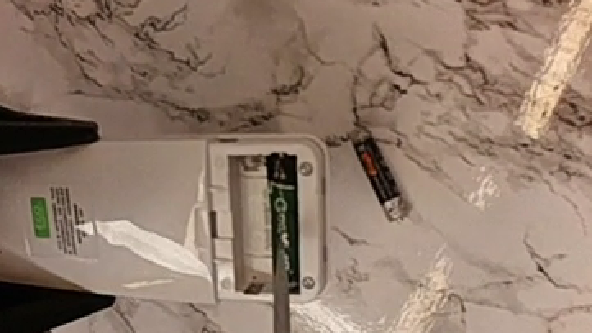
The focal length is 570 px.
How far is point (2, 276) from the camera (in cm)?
19.9
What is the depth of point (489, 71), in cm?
22.9
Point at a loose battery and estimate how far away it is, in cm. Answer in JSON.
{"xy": [377, 179], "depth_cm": 24.4}
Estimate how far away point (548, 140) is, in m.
0.219
